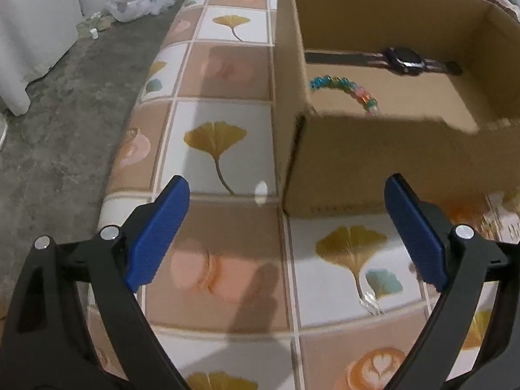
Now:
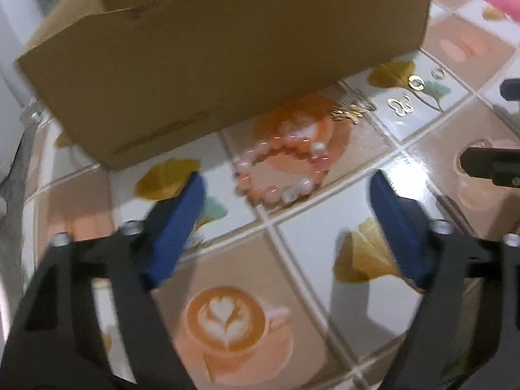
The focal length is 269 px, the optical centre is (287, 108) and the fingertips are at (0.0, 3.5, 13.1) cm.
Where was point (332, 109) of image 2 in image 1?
[480, 219]
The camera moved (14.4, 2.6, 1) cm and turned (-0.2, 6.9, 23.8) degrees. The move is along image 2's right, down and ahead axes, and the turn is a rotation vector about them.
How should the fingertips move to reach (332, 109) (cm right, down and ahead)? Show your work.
In image 1: (480, 219)
Lens distortion: too large to triangulate
Depth: about 19.3 cm
Right of the camera = (x - centre x) * depth / focal length = (332 - 287) * 19.3 / 269 = 3.2 cm
Down from the camera = (y - centre y) * depth / focal length = (109 - 108) * 19.3 / 269 = 0.1 cm
From the fingertips = (right, down, depth) - fingertips = (3.2, 0.1, 19.3) - (0.0, 3.5, 13.1) = (3.2, -3.4, 6.2) cm
Would closing now pinch that exact spot? no
